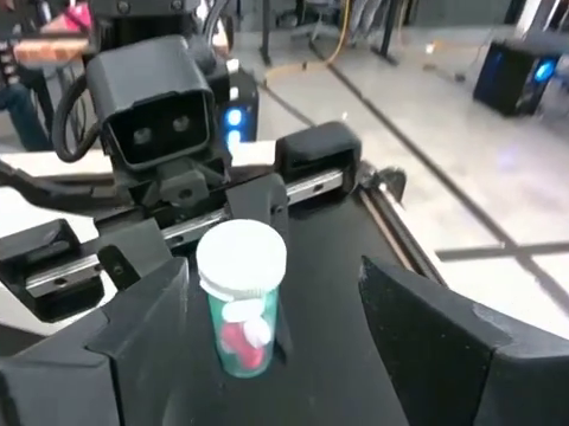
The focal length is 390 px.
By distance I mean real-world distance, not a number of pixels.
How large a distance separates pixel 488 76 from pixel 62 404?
160.23 inches

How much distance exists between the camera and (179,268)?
9.5cm

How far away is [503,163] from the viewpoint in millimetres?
2784

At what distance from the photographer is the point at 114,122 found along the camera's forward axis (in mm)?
154

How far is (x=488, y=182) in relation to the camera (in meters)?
2.566

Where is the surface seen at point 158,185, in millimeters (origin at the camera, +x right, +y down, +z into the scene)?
(-64, -14, 189)

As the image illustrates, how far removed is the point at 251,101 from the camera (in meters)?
2.169

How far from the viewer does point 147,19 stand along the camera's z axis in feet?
0.622

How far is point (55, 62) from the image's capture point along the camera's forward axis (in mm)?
1346

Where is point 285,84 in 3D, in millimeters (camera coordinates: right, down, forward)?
(-4, -1314, 3952)

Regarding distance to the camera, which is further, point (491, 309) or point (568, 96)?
point (568, 96)

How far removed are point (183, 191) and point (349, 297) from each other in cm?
32.8

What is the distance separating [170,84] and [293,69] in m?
4.432

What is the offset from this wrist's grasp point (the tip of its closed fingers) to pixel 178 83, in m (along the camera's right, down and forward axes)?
(-0.044, -0.073, 0.049)

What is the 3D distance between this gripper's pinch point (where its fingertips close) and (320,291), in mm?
379

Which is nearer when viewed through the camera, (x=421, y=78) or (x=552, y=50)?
(x=552, y=50)

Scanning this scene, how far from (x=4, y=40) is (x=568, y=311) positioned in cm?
254.3

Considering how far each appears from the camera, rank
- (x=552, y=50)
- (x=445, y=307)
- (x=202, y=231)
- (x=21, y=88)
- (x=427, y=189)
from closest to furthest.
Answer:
1. (x=445, y=307)
2. (x=202, y=231)
3. (x=21, y=88)
4. (x=427, y=189)
5. (x=552, y=50)

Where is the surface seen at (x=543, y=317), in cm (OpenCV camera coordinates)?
(104.5, 42.6, 167.1)

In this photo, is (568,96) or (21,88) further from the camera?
(568,96)

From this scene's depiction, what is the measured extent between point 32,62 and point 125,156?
5.131 ft

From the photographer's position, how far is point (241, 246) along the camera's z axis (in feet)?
0.406

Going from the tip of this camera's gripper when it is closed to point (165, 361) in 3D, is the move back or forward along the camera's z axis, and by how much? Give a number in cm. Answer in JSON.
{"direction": "back", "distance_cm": 2.7}

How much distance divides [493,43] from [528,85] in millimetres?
485

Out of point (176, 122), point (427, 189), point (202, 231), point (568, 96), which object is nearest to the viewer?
point (176, 122)

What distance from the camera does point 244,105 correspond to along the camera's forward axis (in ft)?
7.107

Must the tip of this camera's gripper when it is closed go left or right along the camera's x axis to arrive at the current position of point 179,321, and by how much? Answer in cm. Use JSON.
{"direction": "left", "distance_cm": 2.5}
